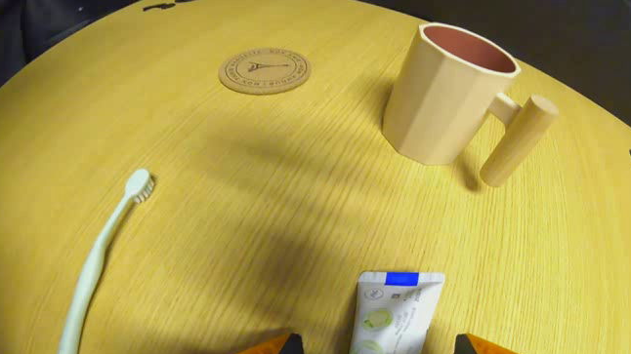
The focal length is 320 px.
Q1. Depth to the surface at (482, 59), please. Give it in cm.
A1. about 20.9 centimeters

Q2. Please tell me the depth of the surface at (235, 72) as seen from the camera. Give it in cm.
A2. about 29.5 centimeters

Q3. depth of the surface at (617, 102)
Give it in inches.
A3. about 14.1 inches

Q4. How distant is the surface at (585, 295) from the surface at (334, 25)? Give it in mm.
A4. about 456 millimeters

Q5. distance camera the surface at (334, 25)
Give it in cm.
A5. about 39.1 centimeters

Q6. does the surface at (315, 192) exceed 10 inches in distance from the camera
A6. no

